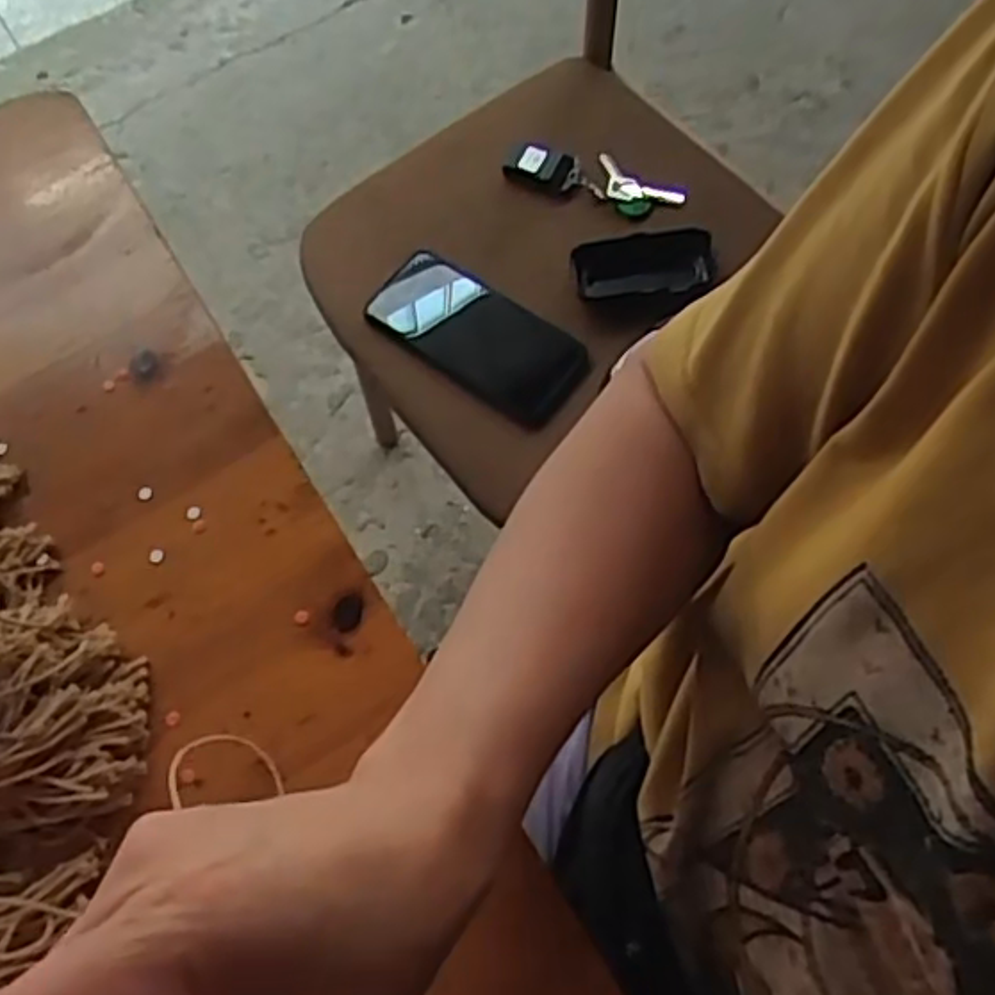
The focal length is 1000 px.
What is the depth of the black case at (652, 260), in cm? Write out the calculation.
Edge pixels: (574, 274), (716, 260)
True span across the line of sight ≈ 11.1 cm
Apparent span = √((716 - 574)² + (274 - 260)²) = 143 px
Depth = focal length · true span / apparent span = 1000 · 11.1 / 143 = 77.6 cm
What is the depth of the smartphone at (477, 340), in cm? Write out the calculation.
Edge pixels: (385, 281), (569, 397)
True span across the line of sight ≈ 16.8 cm
Apparent span = √((569 - 385)² + (397 - 281)²) = 218 px
Depth = focal length · true span / apparent span = 1000 · 16.8 / 218 = 77.1 cm
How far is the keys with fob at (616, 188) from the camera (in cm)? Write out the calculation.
Edge pixels: (509, 154), (684, 205)
True span across the line of sight ≈ 15.0 cm
Apparent span = √((684 - 509)² + (205 - 154)²) = 182 px
Depth = focal length · true span / apparent span = 1000 · 15.0 / 182 = 82.4 cm
